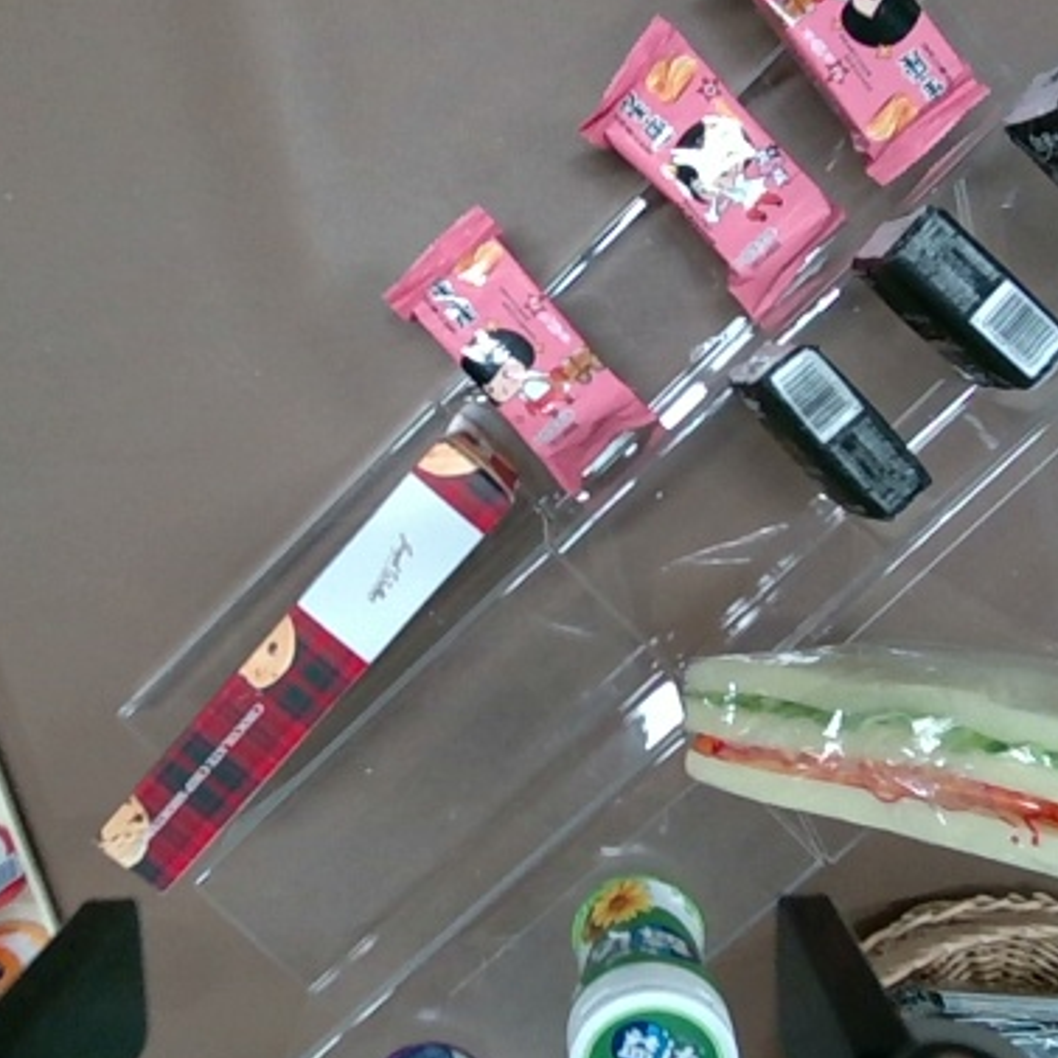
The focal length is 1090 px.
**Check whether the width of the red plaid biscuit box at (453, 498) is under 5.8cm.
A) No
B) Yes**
B

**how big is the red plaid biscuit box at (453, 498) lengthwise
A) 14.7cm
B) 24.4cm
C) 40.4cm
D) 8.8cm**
B

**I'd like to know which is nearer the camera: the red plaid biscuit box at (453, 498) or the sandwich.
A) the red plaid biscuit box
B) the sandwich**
B

